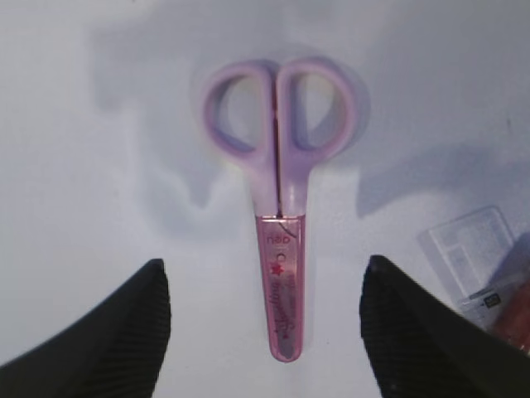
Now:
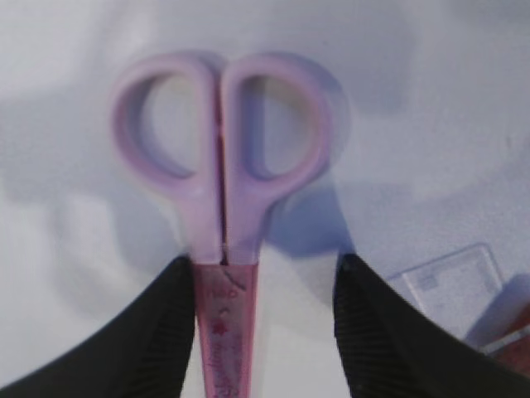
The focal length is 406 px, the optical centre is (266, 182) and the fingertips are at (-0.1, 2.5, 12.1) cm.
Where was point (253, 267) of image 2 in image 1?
[301, 218]
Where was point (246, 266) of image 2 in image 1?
[296, 217]
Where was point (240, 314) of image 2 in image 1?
[293, 257]
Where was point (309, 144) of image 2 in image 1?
[341, 124]
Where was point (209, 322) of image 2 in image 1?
[269, 265]
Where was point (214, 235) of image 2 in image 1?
[271, 192]
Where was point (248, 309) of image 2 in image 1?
[299, 253]
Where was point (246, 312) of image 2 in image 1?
[297, 255]
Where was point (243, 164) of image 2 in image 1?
[291, 139]
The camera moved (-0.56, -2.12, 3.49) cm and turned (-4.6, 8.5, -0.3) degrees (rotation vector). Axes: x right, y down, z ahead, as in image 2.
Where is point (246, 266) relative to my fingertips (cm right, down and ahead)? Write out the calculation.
Same point in image 1: (296, 217)
Lens distortion: small
Corrected for the turn = (296, 217) rotated by (4.6, -8.5, 0.3) degrees = (236, 184)
Parallax in y = 184 − 266 = -82 px
Pixels from centre = 184 − 182 = 2 px
Depth = (focal length × move down − pixels from centre × move ahead) / parallax = (406 × (-2.12) − 2 × 3.49) / (-82) = (-860.72 − 6.98) / (-82) = -867.7 / (-82) = 10.6 cm
Right of the camera = (x − centre x) × depth / focal length = (246 − 266) × 10.6 / 406 = -0.5 cm
Down from the camera = (y − centre y) × depth / focal length = (266 − 182) × 10.6 / 406 = 2.2 cm
From the fingertips = (right, down, depth) − fingertips = (-0.5, 2.2, 10.6) − (-0.1, 2.5, 12.1) = (-0.4, -0.3, -1.5) cm
Between the fingers? yes
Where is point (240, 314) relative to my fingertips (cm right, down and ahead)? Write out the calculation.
Same point in image 1: (293, 257)
Lens distortion: small
Corrected for the turn = (293, 257) rotated by (4.6, -8.5, 0.3) degrees = (232, 224)
Parallax in y = 224 − 314 = -90 px
Pixels from centre = 224 − 182 = 42 px
Depth = (focal length × move down − pixels from centre × move ahead) / parallax = (406 × (-2.12) − 42 × 3.49) / (-90) = (-860.72 − 146.58) / (-90) = -1007.3 / (-90) = 11.2 cm
Right of the camera = (x − centre x) × depth / focal length = (240 − 266) × 11.2 / 406 = -0.7 cm
Down from the camera = (y − centre y) × depth / focal length = (314 − 182) × 11.2 / 406 = 3.6 cm
From the fingertips = (right, down, depth) − fingertips = (-0.7, 3.6, 11.2) − (-0.1, 2.5, 12.1) = (-0.6, 1.1, -0.9) cm
Between the fingers? yes
